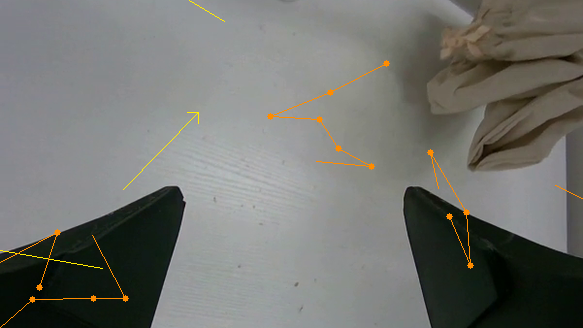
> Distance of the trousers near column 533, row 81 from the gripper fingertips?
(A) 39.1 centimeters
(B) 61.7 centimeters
A
